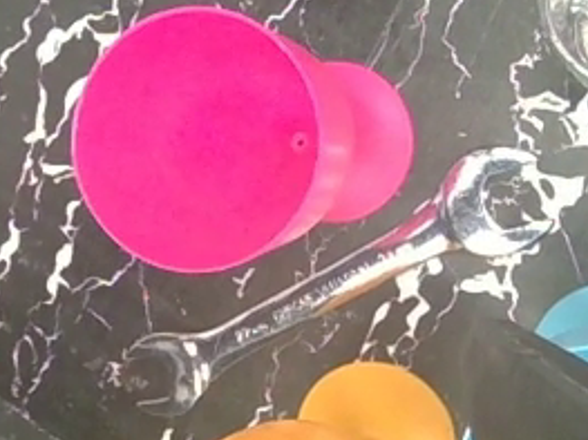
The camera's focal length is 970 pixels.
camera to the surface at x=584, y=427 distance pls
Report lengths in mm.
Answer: 104
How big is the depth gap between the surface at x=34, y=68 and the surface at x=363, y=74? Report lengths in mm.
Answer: 67
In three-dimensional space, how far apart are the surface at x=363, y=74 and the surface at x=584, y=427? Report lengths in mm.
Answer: 343
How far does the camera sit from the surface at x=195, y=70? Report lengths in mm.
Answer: 302
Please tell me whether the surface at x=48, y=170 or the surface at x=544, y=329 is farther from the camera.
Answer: surface at x=48, y=170
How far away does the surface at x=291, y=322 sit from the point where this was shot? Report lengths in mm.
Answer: 466
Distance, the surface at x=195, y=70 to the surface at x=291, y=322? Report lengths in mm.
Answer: 192
